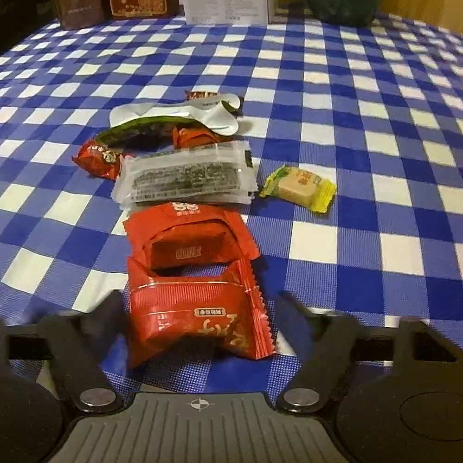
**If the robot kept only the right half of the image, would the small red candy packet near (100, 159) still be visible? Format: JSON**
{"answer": "no"}

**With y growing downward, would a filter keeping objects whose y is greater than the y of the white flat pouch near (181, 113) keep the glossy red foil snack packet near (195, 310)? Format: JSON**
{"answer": "yes"}

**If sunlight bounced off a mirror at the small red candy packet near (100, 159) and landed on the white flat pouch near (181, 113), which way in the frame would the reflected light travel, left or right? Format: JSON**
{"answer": "right"}

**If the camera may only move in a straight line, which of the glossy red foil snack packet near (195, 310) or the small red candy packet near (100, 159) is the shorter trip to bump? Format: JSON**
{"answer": "the glossy red foil snack packet"}

